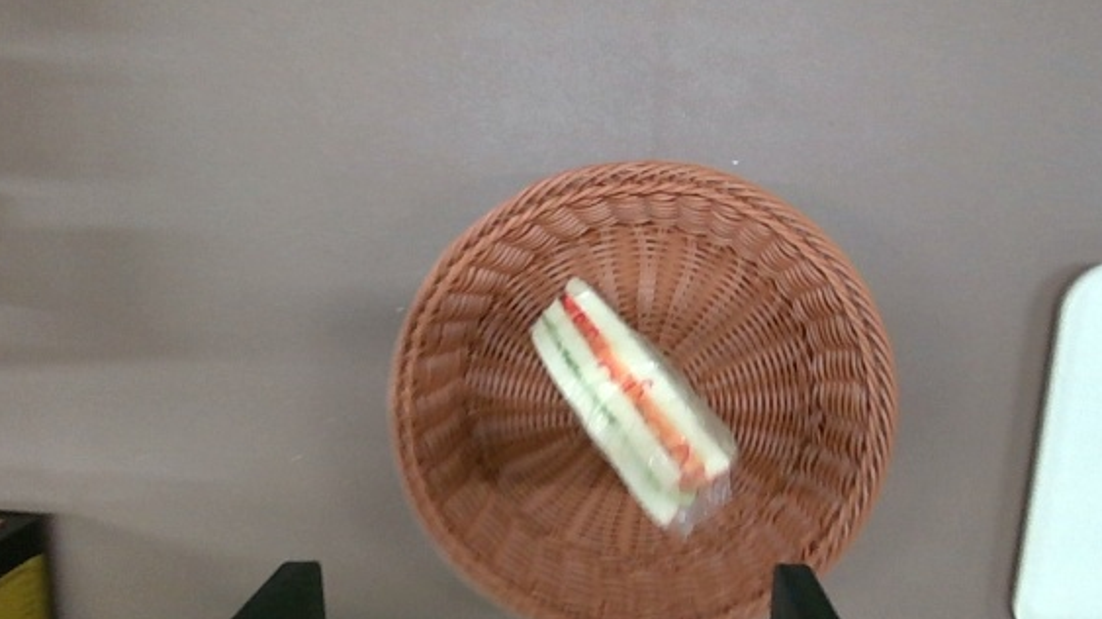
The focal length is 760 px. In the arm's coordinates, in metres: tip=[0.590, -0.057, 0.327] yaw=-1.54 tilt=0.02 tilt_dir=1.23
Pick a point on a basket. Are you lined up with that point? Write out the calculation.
Basket: at (466, 292)
Where the gripper would land: (594, 353)
Gap right in the image ≈ -0.076 m
Gap up in the image ≈ 0.031 m
Image right, in the arm's axes = (cos(yaw), sin(yaw)) = (cos(-1.54), sin(-1.54)) = (0.031, -1.000)
Image up, in the arm's axes = (-sin(yaw), cos(yaw)) = (1.000, 0.031)
Move = gap right × image right + gap up × image up = -0.076 × (0.031, -1.000) + 0.031 × (1.000, 0.031) = (0.029, 0.077) m
Target = tip + move = (0.590, -0.057) + (0.029, 0.077) = (0.619, 0.020) m
Length of the move = √(0.029² + 0.077²) = 0.082 m
Lined up (within 0.02 m)? 0.082 ≥ 0.02, so no
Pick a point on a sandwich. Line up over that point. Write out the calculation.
Sandwich: at (629, 402)
Where the gripper would land: (594, 353)
Gap right in the image ≈ 0.018 m
Gap up in the image ≈ -0.022 m
Image right, in the arm's axes = (cos(yaw), sin(yaw)) = (cos(-1.54), sin(-1.54)) = (0.031, -1.000)
Image up, in the arm's axes = (-sin(yaw), cos(yaw)) = (1.000, 0.031)
Move = gap right × image right + gap up × image up = 0.018 × (0.031, -1.000) + (-0.022) × (1.000, 0.031) = (-0.021, -0.019) m
Target = tip + move = (0.590, -0.057) + (-0.021, -0.019) = (0.569, -0.076) m
Length of the move = √((-0.021)² + (-0.019)²) = 0.028 m
Lined up to begin with (within 0.02 m)? 0.028 ≥ 0.02, so no
